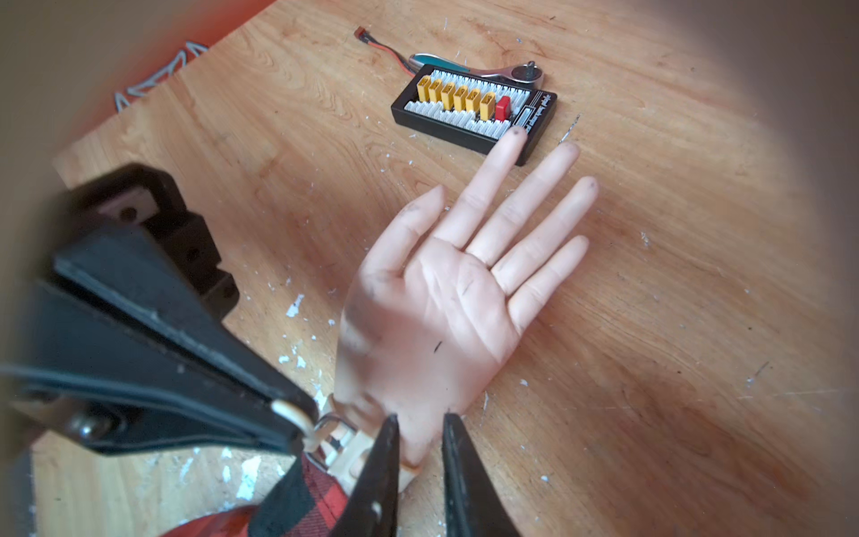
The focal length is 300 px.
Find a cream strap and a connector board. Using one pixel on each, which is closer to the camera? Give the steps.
Cream strap: pixel (350, 441), depth ~ 13.6 cm
Connector board: pixel (445, 105), depth ~ 29.3 cm
Compare the depths: 13.6 < 29.3
Closer: cream strap
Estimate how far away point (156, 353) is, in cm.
7.5
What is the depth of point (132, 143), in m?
0.416
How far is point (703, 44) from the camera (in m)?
0.280
